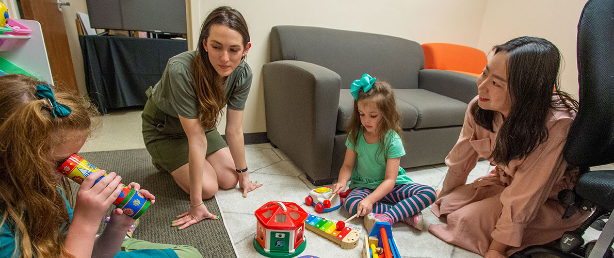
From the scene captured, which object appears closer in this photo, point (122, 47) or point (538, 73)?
point (538, 73)

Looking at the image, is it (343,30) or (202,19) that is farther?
(343,30)

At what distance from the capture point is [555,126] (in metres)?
1.00

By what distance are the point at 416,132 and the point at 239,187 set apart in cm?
98

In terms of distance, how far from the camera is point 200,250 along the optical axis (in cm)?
106

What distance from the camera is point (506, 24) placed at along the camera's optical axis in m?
2.74

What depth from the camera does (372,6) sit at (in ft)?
7.38

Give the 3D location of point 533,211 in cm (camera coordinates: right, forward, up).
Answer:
(79, 108, -29)

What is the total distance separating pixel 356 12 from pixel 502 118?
135 centimetres

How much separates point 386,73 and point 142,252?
182cm

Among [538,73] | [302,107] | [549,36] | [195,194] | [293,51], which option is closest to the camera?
[538,73]

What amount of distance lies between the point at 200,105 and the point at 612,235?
4.36ft

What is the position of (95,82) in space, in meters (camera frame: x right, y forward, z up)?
(-1.70, 2.50, 0.37)

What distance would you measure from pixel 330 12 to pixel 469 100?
1.06 metres

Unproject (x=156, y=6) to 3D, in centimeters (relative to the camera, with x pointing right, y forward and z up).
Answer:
(-131, 272, 107)

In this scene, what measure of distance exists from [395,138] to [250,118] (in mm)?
1062

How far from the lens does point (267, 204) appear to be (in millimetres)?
1143

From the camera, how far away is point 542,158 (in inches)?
40.3

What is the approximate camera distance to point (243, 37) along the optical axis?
1167 millimetres

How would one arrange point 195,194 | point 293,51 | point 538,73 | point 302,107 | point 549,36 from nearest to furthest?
point 538,73
point 195,194
point 302,107
point 293,51
point 549,36

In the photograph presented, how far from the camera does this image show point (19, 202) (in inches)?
22.0

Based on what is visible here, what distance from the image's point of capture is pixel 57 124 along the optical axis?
23.5 inches

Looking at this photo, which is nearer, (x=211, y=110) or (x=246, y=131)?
(x=211, y=110)
